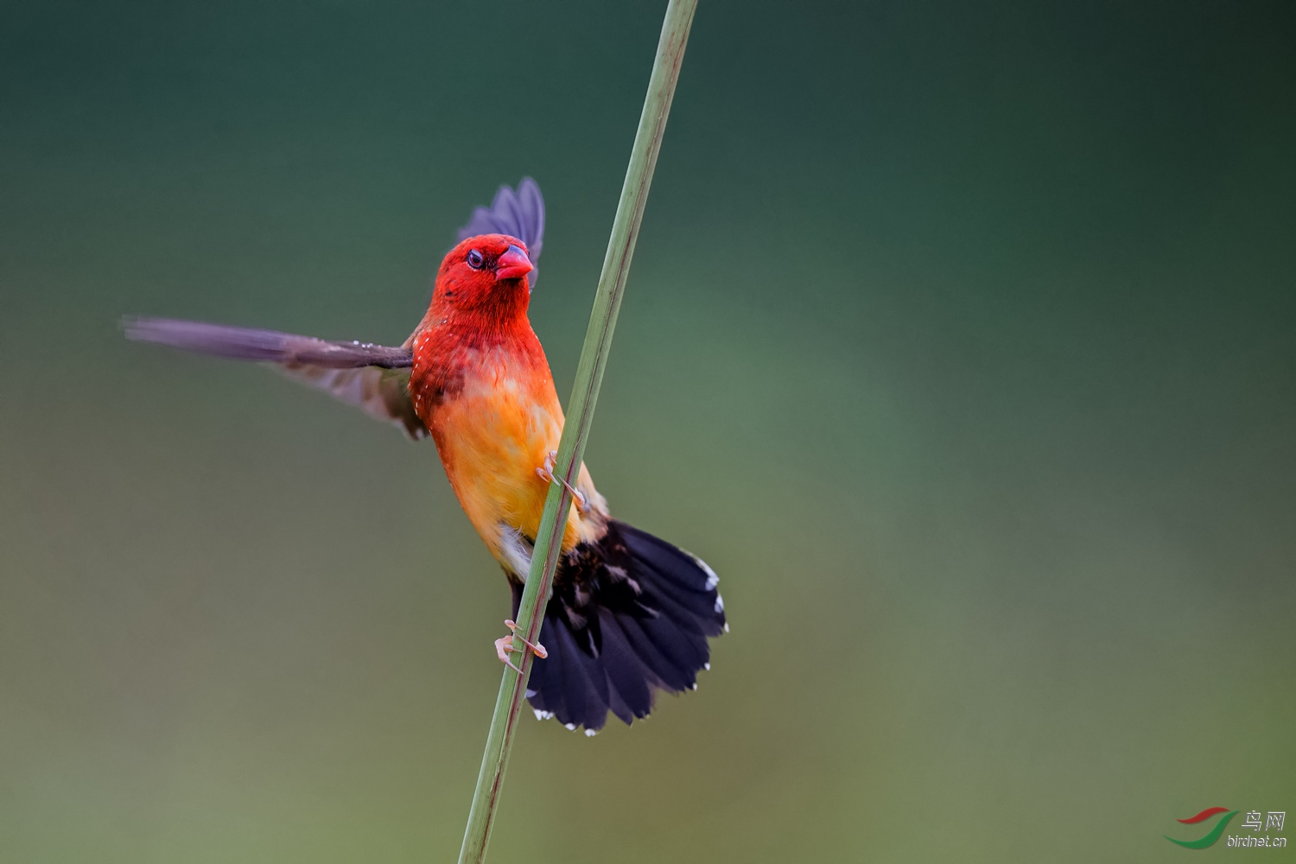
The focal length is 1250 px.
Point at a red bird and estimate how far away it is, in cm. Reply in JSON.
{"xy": [508, 467], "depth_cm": 22.3}
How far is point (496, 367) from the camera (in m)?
0.218
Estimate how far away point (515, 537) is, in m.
0.233
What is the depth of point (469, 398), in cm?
21.7
